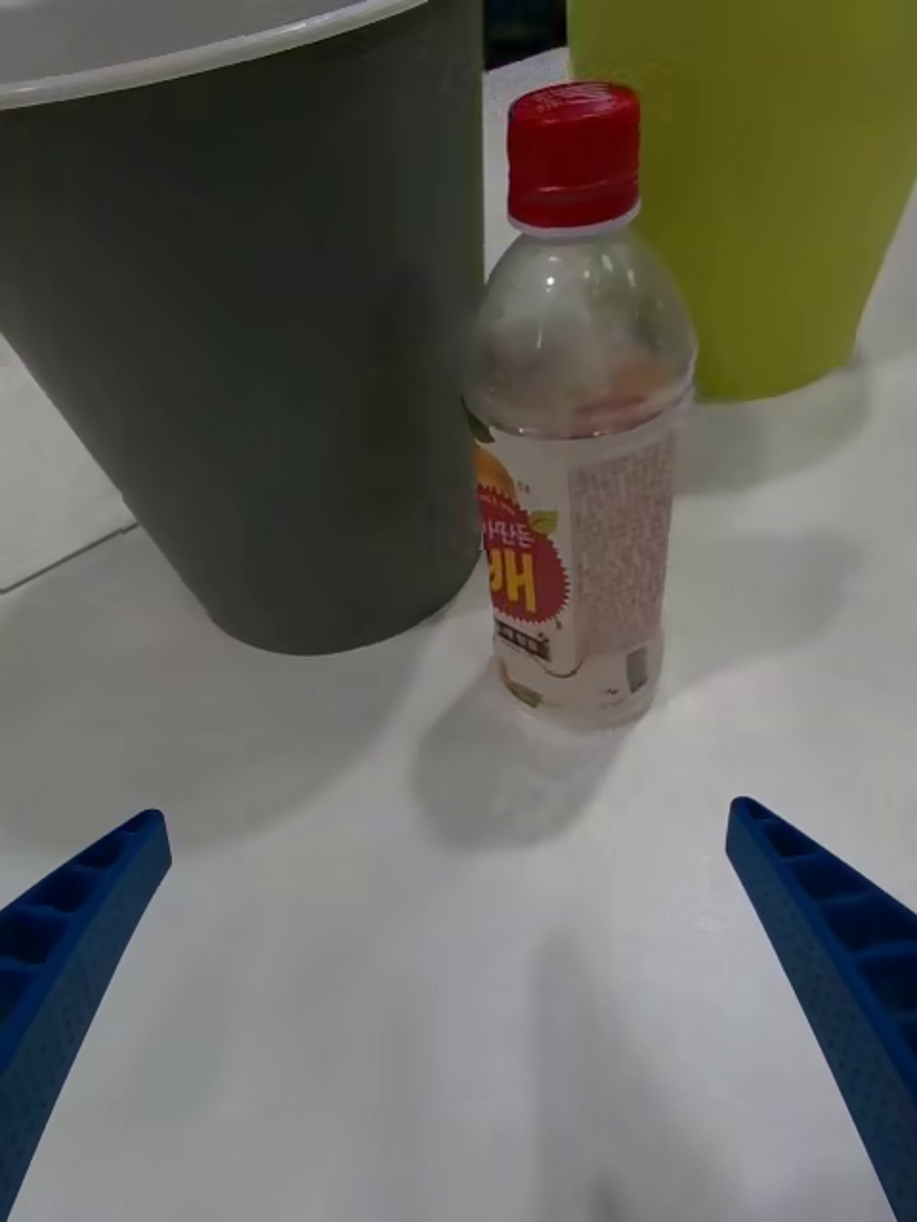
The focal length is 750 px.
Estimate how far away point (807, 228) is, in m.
0.354
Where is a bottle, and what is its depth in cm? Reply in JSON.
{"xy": [581, 371], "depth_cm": 18.9}
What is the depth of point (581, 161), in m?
0.166
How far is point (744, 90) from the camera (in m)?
0.313
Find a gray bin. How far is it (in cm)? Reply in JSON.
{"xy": [268, 319], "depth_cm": 21.6}
